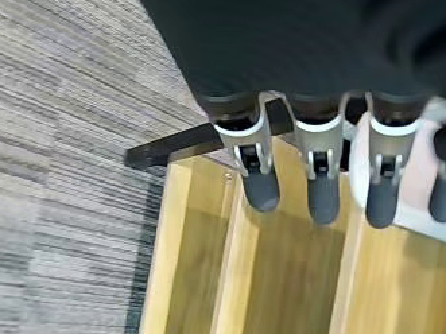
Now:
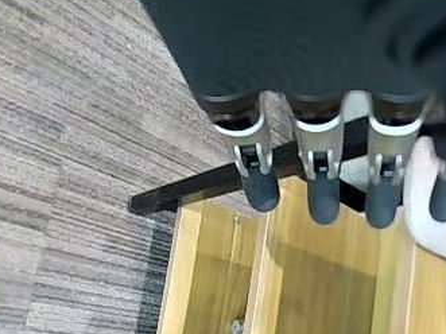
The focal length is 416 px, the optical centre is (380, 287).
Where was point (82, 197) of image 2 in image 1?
[79, 150]
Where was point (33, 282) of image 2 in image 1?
[34, 231]
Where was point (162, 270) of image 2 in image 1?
[156, 223]
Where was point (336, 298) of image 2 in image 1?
[313, 260]
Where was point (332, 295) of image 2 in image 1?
[309, 257]
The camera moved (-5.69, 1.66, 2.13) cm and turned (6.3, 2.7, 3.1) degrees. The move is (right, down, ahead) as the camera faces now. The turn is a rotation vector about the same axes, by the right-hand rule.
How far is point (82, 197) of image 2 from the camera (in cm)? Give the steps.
Same point in image 1: (79, 150)
Lens distortion: small
Corrected for the turn = (79, 150) rotated by (-6.3, -2.7, -3.1) degrees = (51, 212)
Shift in x = 51 - 82 = -31 px
Pixels from centre = 51 - 380 = -329 px
Depth = (focal length × move right - pixels from centre × move ahead) / shift = (416 × (-5.69) - (-329) × 2.13) / (-31) = (-2367.04 - (-700.77)) / (-31) = -1666.27 / (-31) = 53.8 cm
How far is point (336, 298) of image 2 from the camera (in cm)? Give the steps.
Same point in image 1: (313, 260)
Lens distortion: small
Corrected for the turn = (313, 260) rotated by (-6.3, -2.7, -3.1) degrees = (293, 310)
Shift in x = 293 - 336 = -43 px
Pixels from centre = 293 - 380 = -87 px
Depth = (focal length × move right - pixels from centre × move ahead) / shift = (416 × (-5.69) - (-87) × 2.13) / (-43) = (-2367.04 - (-185.31)) / (-43) = -2181.73 / (-43) = 50.7 cm
